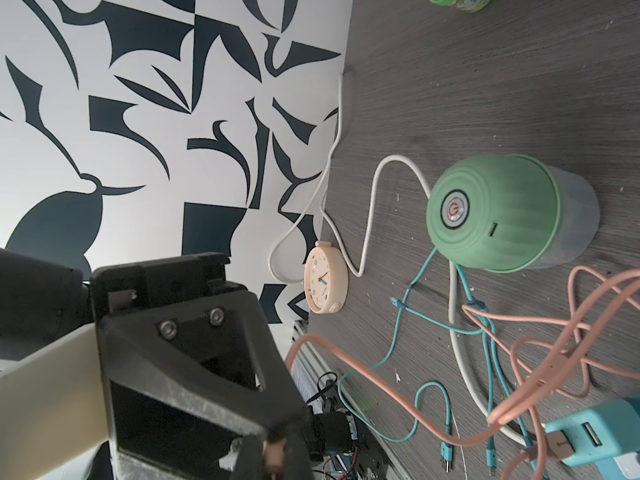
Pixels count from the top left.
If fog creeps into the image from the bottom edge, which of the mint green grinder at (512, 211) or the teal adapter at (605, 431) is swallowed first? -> the teal adapter
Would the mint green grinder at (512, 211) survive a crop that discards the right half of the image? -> no
